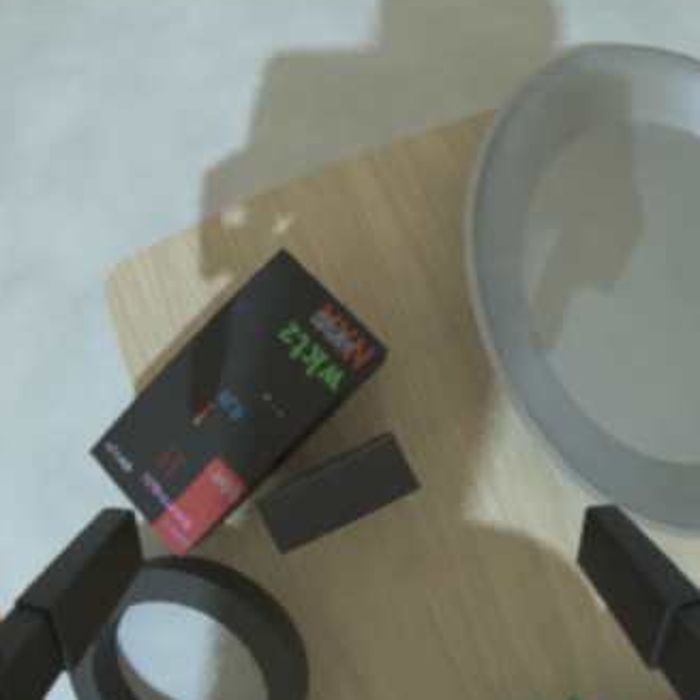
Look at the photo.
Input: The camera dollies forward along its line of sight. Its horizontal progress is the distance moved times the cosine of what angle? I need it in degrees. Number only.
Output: 82
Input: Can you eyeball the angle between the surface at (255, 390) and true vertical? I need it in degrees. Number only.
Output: 90
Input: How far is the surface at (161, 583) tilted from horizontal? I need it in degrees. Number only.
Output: 0
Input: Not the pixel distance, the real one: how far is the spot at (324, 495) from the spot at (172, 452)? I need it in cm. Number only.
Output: 5.9
